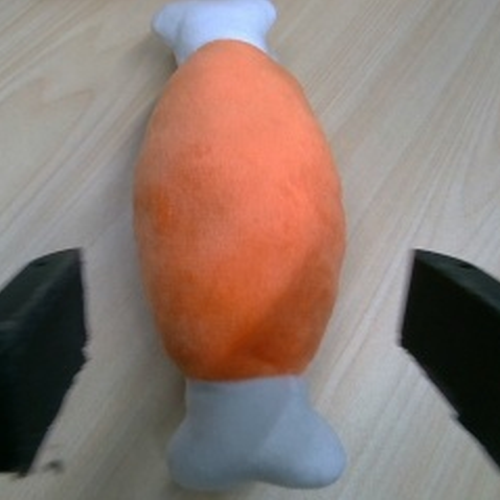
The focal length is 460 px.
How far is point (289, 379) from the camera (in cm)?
13.4
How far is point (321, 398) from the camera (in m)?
0.172
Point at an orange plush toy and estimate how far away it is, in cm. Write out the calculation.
Location: (237, 187)
Edges: (139, 243), (344, 243)
Span in pixels = 344 - 139 = 205 px
Physical span ≈ 6.6 cm
Depth = focal length * physical span / span in pixels = 460 * 6.6 / 205 = 14.8 cm
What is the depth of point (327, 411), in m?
0.170
